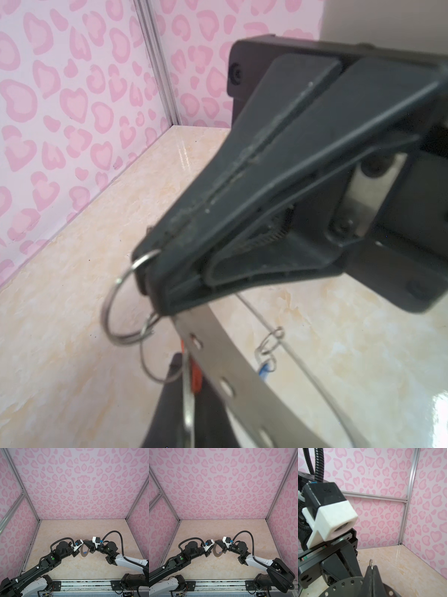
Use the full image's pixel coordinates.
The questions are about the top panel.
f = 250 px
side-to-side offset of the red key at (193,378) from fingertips Just about 2 mm right.
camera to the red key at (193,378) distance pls The depth is 76 mm.
